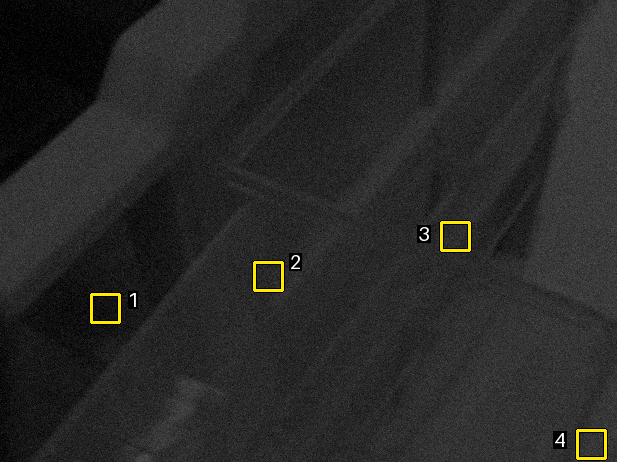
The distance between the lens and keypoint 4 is 13cm.
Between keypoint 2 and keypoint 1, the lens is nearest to keypoint 2.
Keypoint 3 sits 37cm from the camera.
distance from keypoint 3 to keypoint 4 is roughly 25cm
